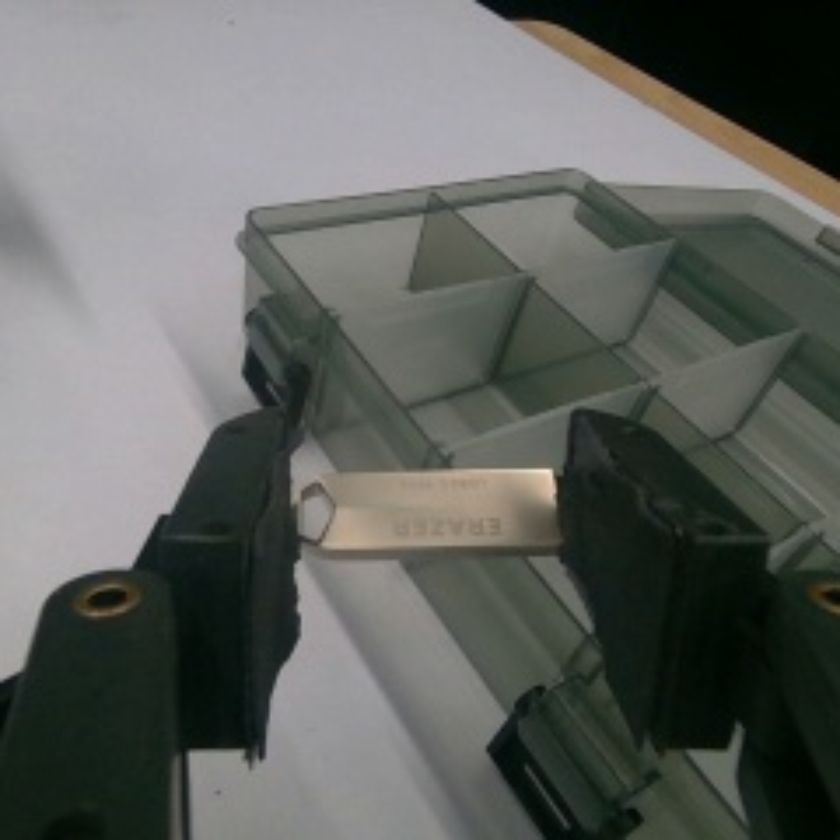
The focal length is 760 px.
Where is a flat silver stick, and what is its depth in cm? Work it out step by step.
Position in the image: (428, 512)
Endpoints: (429, 470), (431, 554)
Size in the image = sqrt((431 - 429)^2 + (554 - 470)^2) = 84 px
Actual size ≈ 1.1 cm
Distance from the camera = focal length * actual size / size in the image = 760 * 1.1 / 84 = 10.0 cm
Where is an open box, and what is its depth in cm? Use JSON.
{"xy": [673, 330], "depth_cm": 25.1}
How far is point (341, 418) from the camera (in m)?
0.188
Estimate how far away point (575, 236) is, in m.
0.280
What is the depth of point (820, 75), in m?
1.252
